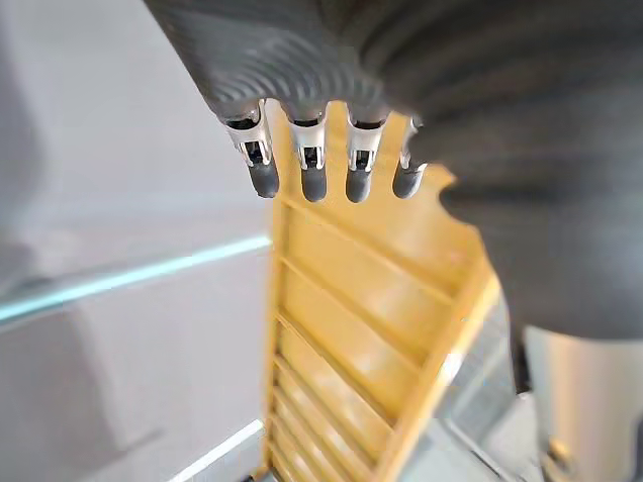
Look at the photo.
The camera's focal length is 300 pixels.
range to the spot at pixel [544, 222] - 2 inches
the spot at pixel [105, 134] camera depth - 26 inches
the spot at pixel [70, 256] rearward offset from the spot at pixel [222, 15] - 26 inches
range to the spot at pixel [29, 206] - 25 inches
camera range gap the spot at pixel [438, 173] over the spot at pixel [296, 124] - 3 inches
